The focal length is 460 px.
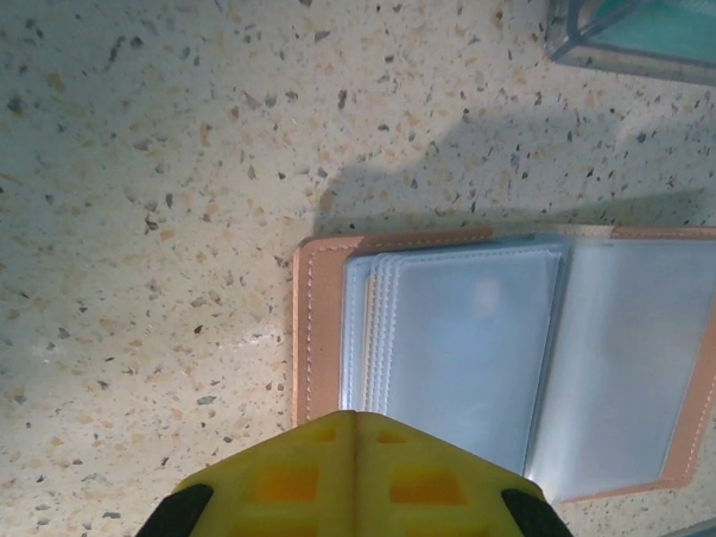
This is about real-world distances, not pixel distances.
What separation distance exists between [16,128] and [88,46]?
21 millimetres

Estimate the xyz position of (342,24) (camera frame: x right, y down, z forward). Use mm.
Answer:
(-4, -55, 104)

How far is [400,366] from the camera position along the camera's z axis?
0.406 feet

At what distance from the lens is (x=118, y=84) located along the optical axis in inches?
3.57

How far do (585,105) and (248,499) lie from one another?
0.14 metres

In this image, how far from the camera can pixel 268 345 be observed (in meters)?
0.12

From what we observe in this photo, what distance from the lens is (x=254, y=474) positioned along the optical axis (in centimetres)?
6.8

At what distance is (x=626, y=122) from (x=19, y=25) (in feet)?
0.52

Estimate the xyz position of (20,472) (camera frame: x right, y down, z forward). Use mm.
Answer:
(-79, 47, 105)

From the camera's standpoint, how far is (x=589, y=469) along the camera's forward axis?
165mm

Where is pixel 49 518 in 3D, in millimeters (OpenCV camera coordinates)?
(-76, 61, 111)

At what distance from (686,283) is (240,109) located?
5.87 inches

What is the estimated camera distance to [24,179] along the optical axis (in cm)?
8.9

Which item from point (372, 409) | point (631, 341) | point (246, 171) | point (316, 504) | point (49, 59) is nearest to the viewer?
point (316, 504)

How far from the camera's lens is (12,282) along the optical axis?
3.67 inches

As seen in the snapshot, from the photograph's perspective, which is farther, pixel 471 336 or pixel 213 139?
pixel 471 336

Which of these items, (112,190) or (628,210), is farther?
(628,210)

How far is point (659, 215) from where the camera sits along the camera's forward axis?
16.5 cm

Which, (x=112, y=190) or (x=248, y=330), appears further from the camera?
(x=248, y=330)

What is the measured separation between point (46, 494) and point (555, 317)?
0.467 feet

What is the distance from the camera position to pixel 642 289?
5.83 inches

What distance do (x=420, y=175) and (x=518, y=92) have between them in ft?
0.12

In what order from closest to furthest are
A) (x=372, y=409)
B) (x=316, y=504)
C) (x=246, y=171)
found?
(x=316, y=504) < (x=246, y=171) < (x=372, y=409)
